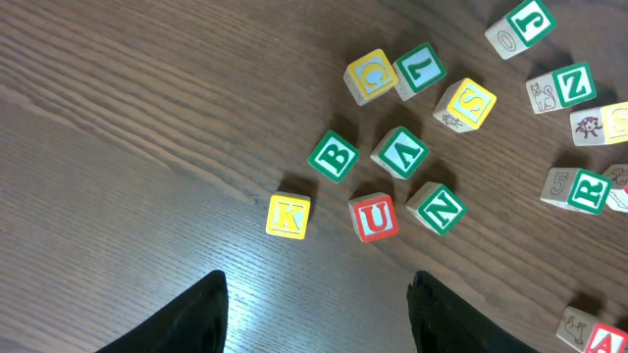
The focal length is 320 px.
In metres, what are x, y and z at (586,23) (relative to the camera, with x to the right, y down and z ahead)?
(0.231, -0.132, 0.271)

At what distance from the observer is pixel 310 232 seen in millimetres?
272

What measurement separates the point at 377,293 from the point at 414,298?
0.200 meters

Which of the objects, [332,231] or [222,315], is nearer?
[222,315]

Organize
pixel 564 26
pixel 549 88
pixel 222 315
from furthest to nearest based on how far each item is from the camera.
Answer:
pixel 564 26 > pixel 549 88 > pixel 222 315

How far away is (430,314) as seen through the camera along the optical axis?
0.076 m

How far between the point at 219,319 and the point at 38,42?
30.4 centimetres

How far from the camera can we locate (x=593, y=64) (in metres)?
0.272

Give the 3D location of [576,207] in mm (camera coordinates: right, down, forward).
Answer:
(204, 24, 247)

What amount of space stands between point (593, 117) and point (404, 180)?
0.156 m

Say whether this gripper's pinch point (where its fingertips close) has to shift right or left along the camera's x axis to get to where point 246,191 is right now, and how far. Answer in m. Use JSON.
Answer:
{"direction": "left", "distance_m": 0.058}

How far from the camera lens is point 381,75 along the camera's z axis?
0.780 feet

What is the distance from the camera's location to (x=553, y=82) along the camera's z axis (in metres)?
0.244

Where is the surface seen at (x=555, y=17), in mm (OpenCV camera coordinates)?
(205, -137, 270)

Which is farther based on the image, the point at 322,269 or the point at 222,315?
the point at 322,269

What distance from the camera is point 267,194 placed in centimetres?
27.0

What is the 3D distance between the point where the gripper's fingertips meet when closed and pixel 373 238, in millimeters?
156

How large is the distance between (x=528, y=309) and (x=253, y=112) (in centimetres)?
29.7

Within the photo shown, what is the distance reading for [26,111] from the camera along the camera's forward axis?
10.31 inches

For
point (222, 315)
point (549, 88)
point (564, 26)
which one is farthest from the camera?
point (564, 26)

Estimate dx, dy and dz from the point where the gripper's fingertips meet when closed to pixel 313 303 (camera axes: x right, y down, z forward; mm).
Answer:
(-2, 76, 180)

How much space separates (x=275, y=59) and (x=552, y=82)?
0.721ft

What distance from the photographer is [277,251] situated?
272 mm

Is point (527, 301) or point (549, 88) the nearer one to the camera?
point (549, 88)

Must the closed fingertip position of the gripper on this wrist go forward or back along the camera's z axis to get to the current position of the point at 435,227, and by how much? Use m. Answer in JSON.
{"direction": "forward", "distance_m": 0.149}

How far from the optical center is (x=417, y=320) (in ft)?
0.282

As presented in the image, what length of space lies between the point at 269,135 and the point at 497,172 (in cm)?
19.9
